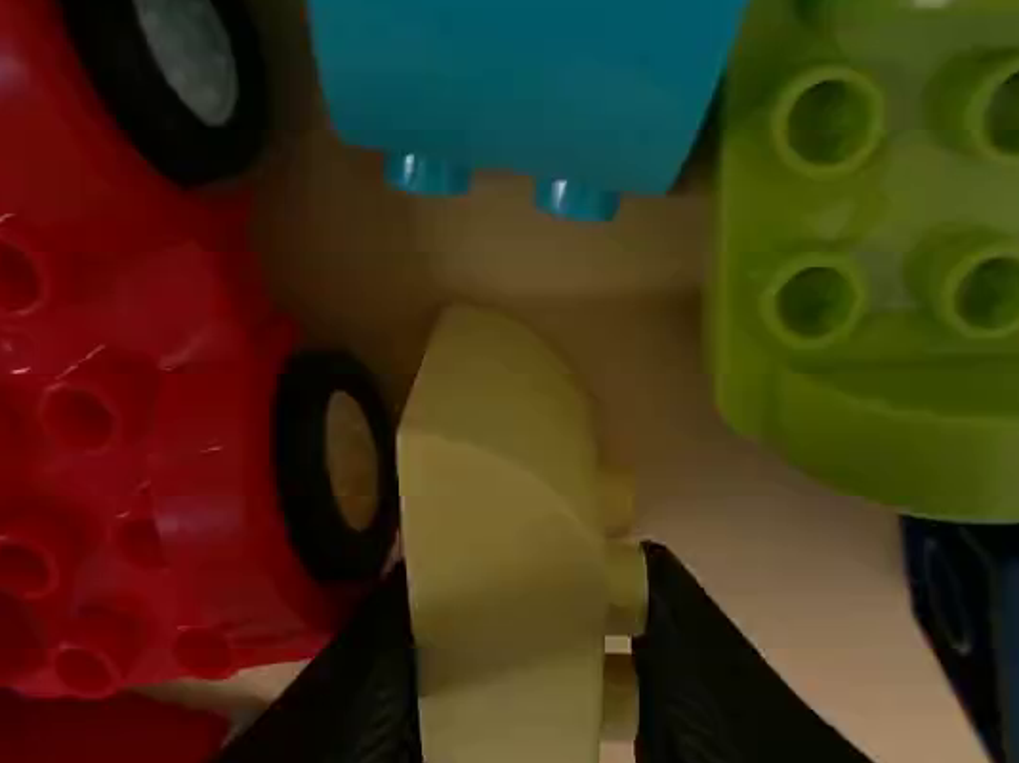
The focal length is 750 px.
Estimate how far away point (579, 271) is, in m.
0.093
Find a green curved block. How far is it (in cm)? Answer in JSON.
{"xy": [819, 397], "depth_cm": 7.0}
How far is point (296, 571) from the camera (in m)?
0.075
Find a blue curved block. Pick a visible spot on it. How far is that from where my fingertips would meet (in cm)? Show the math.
Where the fingertips would meet: pixel (533, 590), depth ≈ 9.5 cm
Blue curved block: pixel (533, 8), depth ≈ 5.5 cm
Ahead = object depth - fingertip depth = 5.5 - 9.5 = -4.0 cm
Right of the fingertips ≈ 0.0 cm
Down from the fingertips ≈ -5.8 cm
Straight-line distance = √(ahead² + right² + down²) = √((-4.0)² + 0.0² + (-5.8)²) = 7.0 cm
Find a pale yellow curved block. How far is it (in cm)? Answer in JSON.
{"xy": [504, 601], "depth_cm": 7.4}
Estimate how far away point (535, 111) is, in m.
0.062
